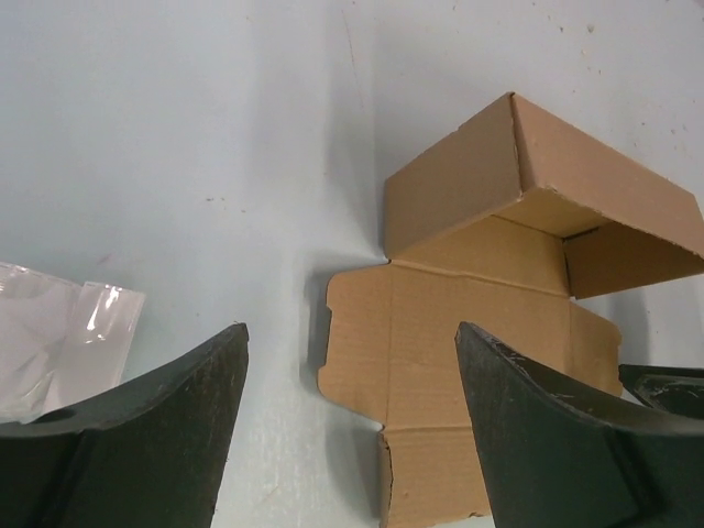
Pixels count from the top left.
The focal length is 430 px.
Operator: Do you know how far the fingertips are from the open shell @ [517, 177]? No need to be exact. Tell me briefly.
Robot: 3 in from the fingertips.
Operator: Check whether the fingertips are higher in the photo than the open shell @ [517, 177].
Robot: No.
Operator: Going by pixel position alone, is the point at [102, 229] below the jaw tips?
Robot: No.
